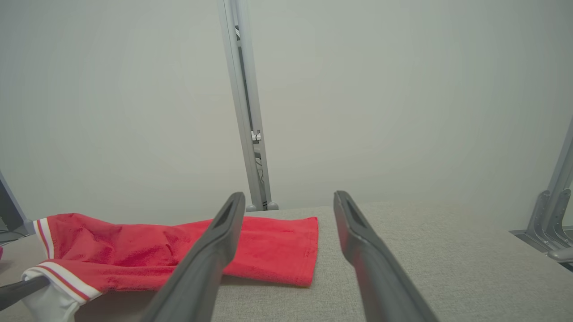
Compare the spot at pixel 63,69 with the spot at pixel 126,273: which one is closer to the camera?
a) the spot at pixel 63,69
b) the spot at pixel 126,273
b) the spot at pixel 126,273
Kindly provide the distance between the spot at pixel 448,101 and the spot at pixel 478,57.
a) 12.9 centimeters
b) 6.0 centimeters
a) 12.9 centimeters
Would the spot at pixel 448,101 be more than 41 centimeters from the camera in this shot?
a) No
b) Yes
b) Yes
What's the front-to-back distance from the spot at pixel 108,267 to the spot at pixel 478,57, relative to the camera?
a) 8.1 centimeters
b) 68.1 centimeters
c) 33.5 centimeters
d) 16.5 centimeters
c) 33.5 centimeters
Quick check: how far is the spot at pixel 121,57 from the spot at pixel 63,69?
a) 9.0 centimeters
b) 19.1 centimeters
b) 19.1 centimeters
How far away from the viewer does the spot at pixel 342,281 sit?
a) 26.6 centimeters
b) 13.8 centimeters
a) 26.6 centimeters
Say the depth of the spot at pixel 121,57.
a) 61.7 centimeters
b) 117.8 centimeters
a) 61.7 centimeters
